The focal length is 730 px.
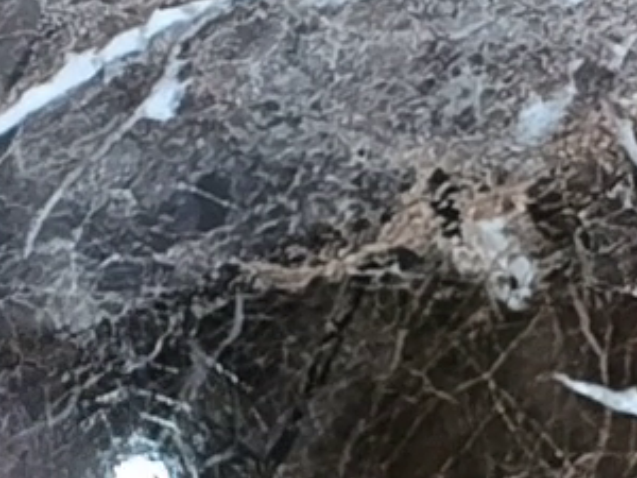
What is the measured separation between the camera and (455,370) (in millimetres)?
116

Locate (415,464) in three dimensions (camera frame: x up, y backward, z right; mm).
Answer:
(-37, -115, 15)

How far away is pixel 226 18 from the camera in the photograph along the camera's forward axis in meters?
0.13

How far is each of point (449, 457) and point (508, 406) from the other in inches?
0.51

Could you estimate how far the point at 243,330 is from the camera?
0.12 metres

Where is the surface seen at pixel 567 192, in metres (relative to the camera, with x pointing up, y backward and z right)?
(0.008, -0.118, 0.042)

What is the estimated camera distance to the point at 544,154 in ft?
0.39

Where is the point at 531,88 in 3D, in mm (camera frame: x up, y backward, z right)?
(27, -122, 37)

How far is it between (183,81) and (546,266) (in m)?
0.07

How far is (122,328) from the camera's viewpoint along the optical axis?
123 mm

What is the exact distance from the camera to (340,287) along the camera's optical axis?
0.394ft

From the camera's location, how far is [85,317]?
0.12 metres

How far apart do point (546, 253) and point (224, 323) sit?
5.5 centimetres

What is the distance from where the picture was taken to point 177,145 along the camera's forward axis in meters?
0.13

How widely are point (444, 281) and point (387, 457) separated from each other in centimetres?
3.1

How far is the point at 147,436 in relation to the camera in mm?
120

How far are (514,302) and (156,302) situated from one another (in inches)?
2.39
